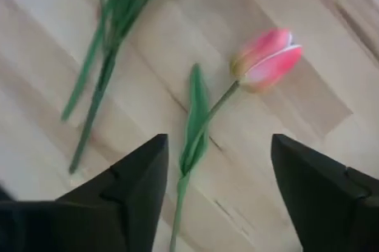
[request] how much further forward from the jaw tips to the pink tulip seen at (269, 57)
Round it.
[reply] approx. 6 cm
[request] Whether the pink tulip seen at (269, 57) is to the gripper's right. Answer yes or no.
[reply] yes
